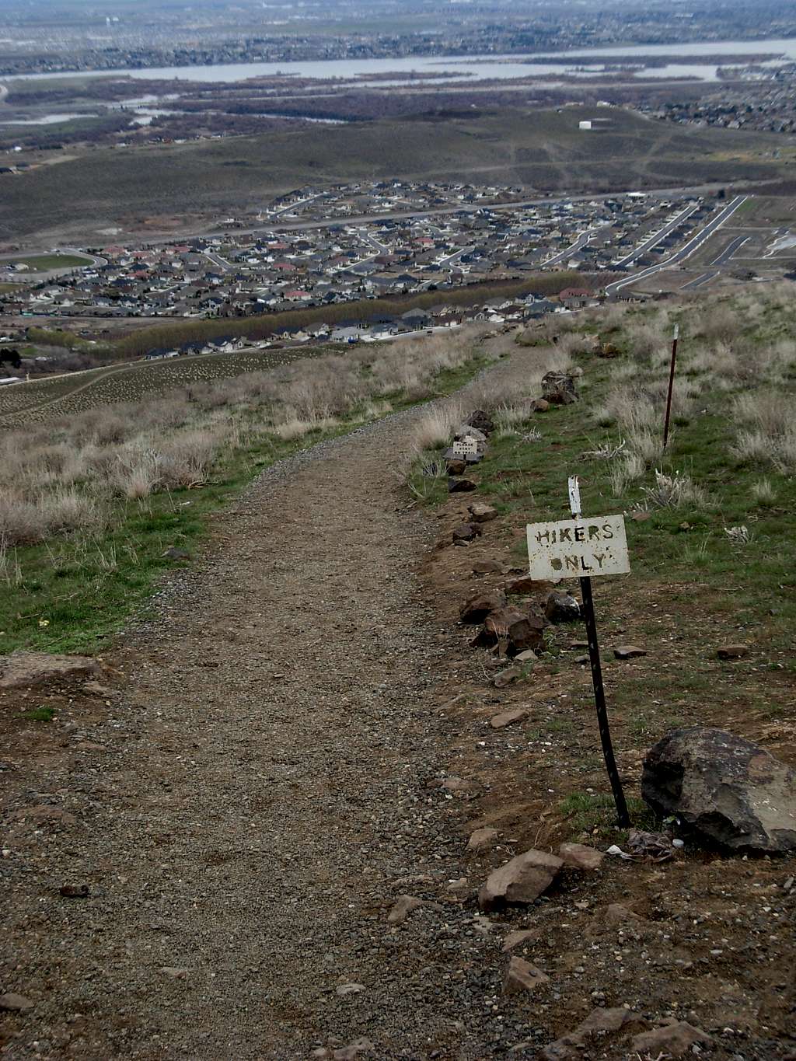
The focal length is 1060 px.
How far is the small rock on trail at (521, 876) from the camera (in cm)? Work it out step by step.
Endpoints: (482, 907), (558, 857)
Actual span ≈ 41.3 cm
Span in the image = √((558 - 482)² + (907 - 857)²) = 91 px
Distance from the camera = focal length · actual span / span in the image = 1060 · 41.3 / 91 = 481.1 cm
